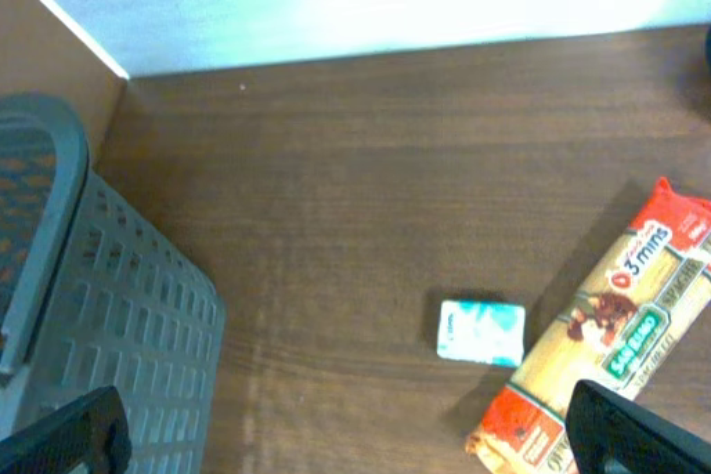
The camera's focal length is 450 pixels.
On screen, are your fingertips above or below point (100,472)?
above
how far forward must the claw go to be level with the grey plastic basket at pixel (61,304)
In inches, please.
about 5.5 inches
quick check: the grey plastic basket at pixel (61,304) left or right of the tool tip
left
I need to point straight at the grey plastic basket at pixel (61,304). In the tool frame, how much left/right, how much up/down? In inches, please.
6.4 inches to the left, then 2.6 inches down
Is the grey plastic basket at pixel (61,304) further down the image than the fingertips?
no
